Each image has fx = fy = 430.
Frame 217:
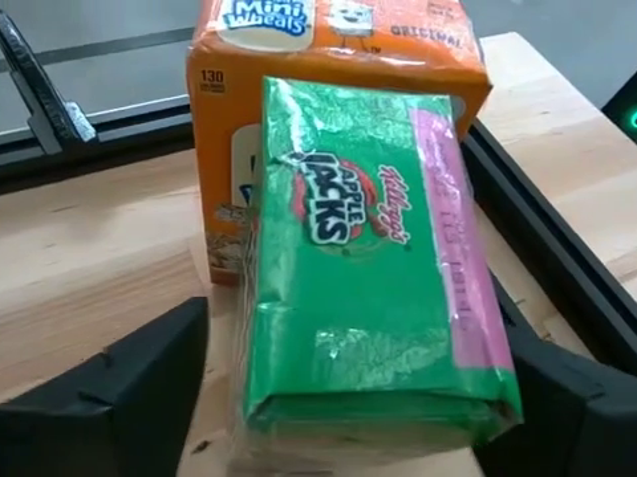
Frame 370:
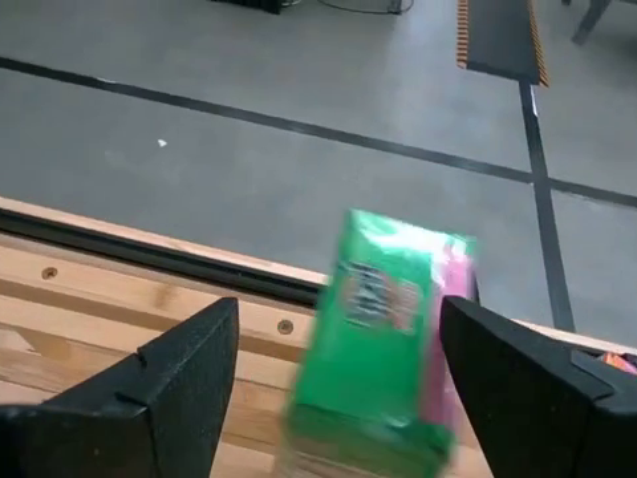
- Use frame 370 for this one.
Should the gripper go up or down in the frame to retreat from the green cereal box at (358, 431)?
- up
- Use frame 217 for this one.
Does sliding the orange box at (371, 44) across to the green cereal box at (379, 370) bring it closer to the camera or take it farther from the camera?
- closer
